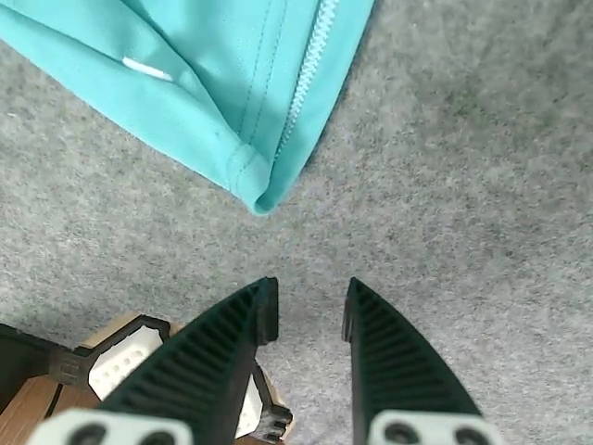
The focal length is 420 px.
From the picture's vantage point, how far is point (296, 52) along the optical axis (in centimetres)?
16.3

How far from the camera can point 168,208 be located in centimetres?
20.6

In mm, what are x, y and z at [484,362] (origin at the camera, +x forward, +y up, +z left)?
(243, -81, -103)

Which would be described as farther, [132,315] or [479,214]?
[132,315]

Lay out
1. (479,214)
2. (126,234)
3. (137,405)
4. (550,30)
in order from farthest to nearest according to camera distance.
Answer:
(126,234), (479,214), (550,30), (137,405)

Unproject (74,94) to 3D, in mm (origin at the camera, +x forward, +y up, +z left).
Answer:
(180, 55, 99)

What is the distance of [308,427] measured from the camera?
295 millimetres

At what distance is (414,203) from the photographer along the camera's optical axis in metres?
0.193

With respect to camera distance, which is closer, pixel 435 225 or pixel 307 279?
pixel 435 225

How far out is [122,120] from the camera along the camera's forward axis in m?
0.182

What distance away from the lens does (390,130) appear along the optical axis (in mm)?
176

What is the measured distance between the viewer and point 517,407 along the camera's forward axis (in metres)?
0.262

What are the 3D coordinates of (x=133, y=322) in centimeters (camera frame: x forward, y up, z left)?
(25.0, -5.9, 10.3)

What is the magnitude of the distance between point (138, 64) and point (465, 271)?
0.177m

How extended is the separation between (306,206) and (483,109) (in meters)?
0.086

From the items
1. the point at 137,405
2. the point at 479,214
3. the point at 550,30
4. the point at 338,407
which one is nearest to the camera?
the point at 137,405

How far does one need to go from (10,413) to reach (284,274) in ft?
0.669

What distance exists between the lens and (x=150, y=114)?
7.10 inches

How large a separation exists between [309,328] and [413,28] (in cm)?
16.3

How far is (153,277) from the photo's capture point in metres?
0.231

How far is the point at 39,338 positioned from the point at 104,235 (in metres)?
0.107

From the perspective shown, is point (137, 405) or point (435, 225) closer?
point (137, 405)
